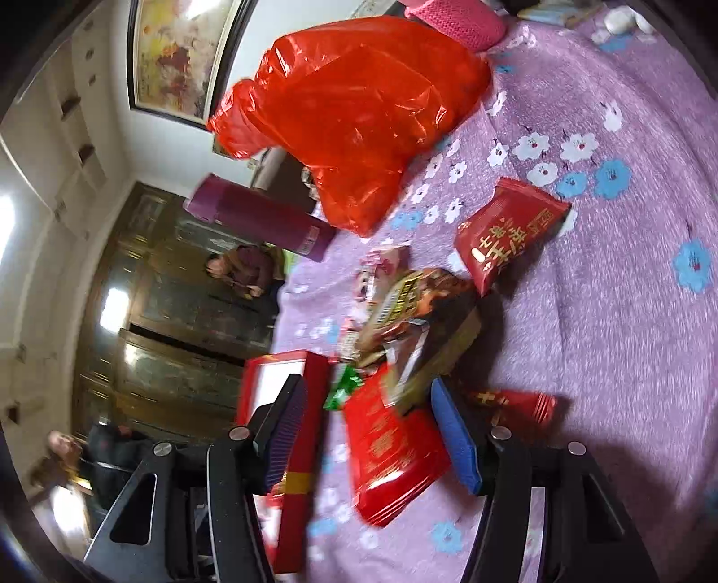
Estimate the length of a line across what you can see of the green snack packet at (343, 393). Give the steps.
Actual size ≈ 3.9 cm
Edges: (338, 410), (352, 366)
Size in pixels = √((352 − 338)² + (410 − 366)²) = 46 px
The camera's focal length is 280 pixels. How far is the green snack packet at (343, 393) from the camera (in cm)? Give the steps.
Depth = focal length × actual size / size in pixels = 280 × 3.9 / 46 = 23.7 cm
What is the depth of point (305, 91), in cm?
19.8
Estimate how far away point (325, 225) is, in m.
0.399
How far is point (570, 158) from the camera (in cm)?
11.1
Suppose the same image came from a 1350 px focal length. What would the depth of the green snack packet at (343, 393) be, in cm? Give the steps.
Depth = focal length × actual size / size in pixels = 1350 × 3.9 / 46 = 114.5 cm
